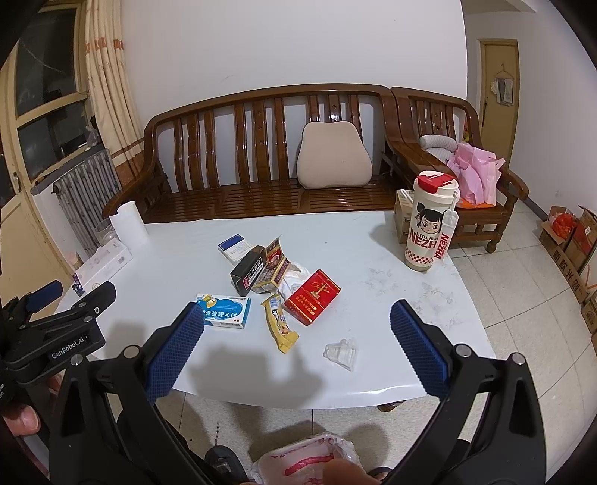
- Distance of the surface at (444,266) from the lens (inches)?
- ~16.8 inches
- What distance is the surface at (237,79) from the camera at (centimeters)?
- ~114.1 centimeters
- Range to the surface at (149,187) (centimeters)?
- ~124.6 centimeters
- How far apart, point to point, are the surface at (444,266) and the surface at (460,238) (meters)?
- ~0.871 meters
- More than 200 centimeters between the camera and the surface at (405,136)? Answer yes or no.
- No
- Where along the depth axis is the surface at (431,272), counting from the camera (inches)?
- ~16.6 inches
